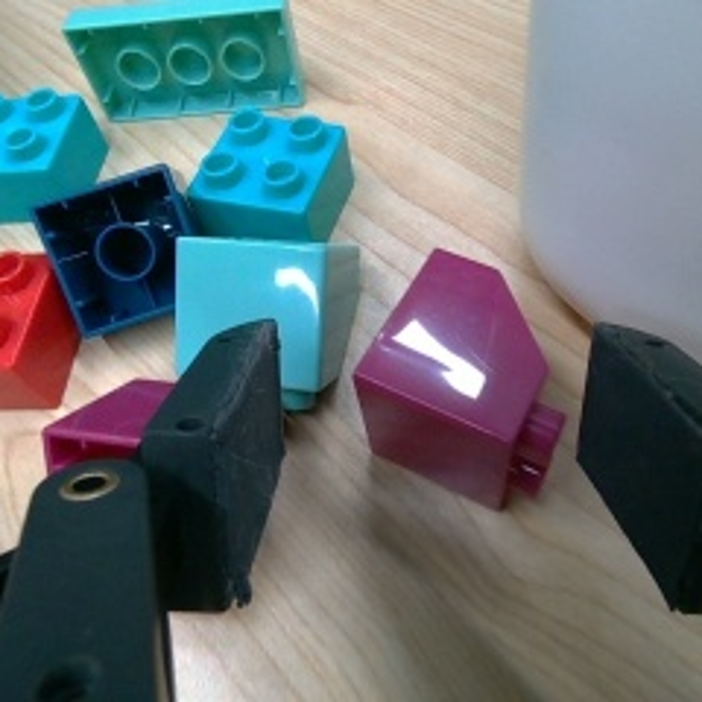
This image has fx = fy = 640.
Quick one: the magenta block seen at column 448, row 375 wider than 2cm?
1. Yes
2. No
1. Yes
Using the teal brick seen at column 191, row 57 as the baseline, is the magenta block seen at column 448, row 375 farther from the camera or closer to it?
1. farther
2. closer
2. closer
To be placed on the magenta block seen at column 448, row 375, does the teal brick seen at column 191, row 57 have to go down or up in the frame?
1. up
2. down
2. down
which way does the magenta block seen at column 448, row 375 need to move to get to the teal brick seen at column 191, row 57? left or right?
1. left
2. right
1. left
